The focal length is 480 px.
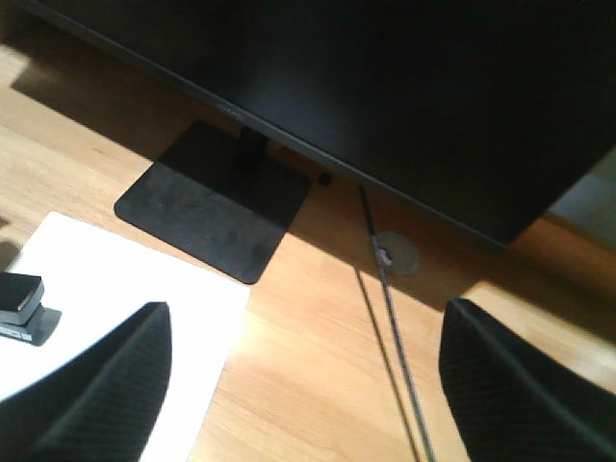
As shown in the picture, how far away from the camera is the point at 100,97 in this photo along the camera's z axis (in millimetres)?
619

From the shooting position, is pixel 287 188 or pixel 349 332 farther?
pixel 287 188

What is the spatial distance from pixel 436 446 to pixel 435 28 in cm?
37.8

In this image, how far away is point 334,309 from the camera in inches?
20.56

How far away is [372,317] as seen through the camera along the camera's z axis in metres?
0.531

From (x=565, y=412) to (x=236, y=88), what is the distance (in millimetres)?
390

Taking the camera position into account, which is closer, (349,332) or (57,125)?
(349,332)

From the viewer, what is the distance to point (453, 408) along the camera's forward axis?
4.42 inches

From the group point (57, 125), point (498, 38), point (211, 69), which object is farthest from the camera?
point (57, 125)

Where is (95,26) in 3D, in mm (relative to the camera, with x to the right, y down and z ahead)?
(-192, -169, 429)

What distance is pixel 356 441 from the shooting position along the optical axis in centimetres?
44.2

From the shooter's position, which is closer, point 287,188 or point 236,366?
point 236,366

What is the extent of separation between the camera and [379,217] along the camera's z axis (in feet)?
2.071

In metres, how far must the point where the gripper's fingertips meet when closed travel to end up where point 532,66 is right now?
0.286

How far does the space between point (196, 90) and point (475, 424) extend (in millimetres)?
393

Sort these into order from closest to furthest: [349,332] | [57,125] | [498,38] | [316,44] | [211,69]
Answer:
[498,38] < [316,44] < [211,69] < [349,332] < [57,125]

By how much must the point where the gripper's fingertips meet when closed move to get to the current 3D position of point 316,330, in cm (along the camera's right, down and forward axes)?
(0.7, 9.2, 38.0)

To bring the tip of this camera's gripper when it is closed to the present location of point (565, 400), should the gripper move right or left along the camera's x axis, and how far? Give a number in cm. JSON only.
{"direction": "right", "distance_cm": 4.0}

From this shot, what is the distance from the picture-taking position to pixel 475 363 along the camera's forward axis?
0.328 feet

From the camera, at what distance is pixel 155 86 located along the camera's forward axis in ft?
2.164

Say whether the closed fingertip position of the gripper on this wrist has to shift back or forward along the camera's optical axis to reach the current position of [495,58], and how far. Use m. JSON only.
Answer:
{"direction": "forward", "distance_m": 0.209}

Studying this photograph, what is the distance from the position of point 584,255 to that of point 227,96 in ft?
1.646

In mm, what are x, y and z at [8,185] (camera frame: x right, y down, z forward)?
(-317, -31, 502)

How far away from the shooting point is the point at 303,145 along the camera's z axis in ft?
1.401

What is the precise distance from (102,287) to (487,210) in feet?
1.190

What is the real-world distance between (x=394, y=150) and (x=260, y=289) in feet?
0.699

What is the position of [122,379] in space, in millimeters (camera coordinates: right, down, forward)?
(-34, 30, 87)
